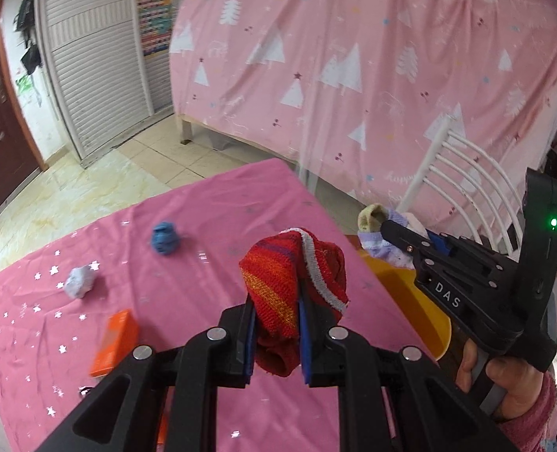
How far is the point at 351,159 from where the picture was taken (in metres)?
1.008

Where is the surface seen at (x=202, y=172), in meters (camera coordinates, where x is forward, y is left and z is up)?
(1.457, 0.486, 0.340)

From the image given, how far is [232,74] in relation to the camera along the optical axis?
1067mm

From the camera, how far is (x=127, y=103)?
150.0 centimetres

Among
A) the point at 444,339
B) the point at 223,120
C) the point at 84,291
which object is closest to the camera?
the point at 84,291

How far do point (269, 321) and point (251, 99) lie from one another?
1241 mm

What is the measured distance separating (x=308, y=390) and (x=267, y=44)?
48.87 inches

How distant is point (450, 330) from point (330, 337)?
39.2 cm

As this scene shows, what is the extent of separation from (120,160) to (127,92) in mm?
578

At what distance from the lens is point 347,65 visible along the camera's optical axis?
2.679ft

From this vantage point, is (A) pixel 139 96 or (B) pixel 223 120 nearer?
(B) pixel 223 120

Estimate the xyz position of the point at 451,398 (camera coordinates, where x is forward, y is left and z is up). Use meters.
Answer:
(0.042, -0.051, -0.050)

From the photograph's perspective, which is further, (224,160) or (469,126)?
(224,160)

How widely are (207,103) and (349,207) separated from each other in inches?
40.45

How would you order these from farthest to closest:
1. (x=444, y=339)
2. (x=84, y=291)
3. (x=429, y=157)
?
1. (x=429, y=157)
2. (x=444, y=339)
3. (x=84, y=291)

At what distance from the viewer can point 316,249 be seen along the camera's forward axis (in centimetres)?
12.1

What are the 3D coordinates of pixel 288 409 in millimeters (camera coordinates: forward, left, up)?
(166, -9, -160)

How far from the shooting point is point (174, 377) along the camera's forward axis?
0.207 feet

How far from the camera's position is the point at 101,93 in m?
1.245

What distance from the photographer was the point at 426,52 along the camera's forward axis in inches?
24.98

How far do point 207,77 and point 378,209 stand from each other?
134.6 centimetres

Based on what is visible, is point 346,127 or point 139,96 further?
point 139,96

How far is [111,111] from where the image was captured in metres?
1.414
